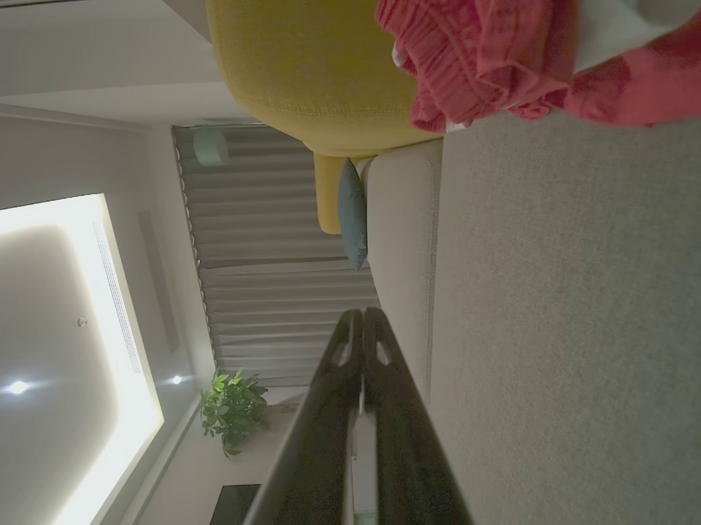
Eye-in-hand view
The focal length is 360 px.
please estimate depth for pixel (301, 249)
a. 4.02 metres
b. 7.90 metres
a.
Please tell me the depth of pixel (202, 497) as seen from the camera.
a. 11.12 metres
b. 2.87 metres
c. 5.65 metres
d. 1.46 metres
b.
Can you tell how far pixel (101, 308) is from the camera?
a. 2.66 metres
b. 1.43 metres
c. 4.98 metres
a.
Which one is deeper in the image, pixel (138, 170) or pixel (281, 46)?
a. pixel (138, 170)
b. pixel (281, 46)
a.
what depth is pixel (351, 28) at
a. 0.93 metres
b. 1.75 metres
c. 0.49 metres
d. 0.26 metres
c.
